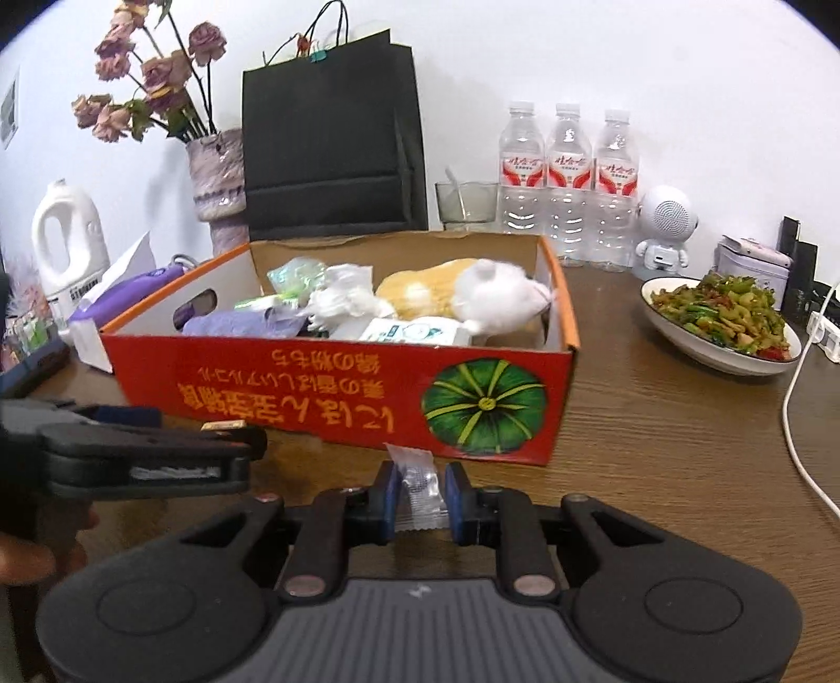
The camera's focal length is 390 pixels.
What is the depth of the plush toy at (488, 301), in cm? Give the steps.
Physical size ≈ 5.3 cm
Opposite edges: (462, 322), (525, 273)
Apparent size = √((525 - 462)² + (322 - 273)²) = 80 px
Distance = focal length × physical size / apparent size = 390 × 5.3 / 80 = 25.8 cm
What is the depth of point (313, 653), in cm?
4.1
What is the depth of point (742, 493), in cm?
16.3
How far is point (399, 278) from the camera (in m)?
0.30
